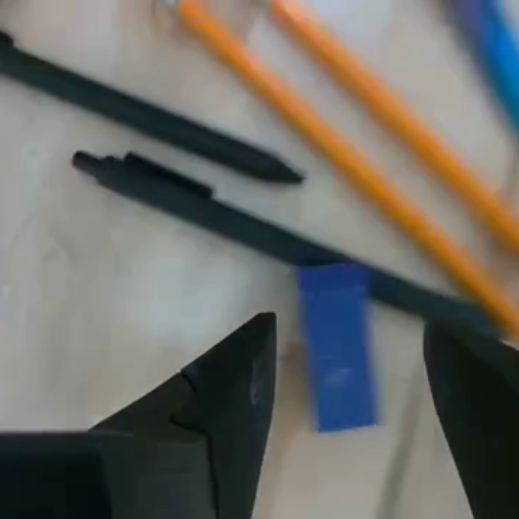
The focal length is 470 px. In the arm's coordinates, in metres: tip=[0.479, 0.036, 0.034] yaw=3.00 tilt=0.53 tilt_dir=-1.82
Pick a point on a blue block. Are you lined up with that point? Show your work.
Blue block: at (333, 286)
Going straight down, the gripper lands at: (348, 338)
Error right in the image ≈ -0.004 m
Error up in the image ≈ 0.015 m
Image right, in the arm's axes = (cos(yaw), sin(yaw)) = (cos(3.00), sin(3.00)) = (-0.990, 0.141)
Image up, in the arm's axes = (-sin(yaw), cos(yaw)) = (-0.141, -0.990)
Move = error right × image right + error up × image up = -0.004 × (-0.990, 0.141) + 0.015 × (-0.141, -0.990) = (0.002, -0.015) m
Goal = tip + move = (0.479, 0.036) + (0.002, -0.015) = (0.481, 0.021) m
Distance to move = √(0.002² + (-0.015)²) = 0.015 m
Lined up (within 0.02 m)? 0.015 < 0.02, so yes
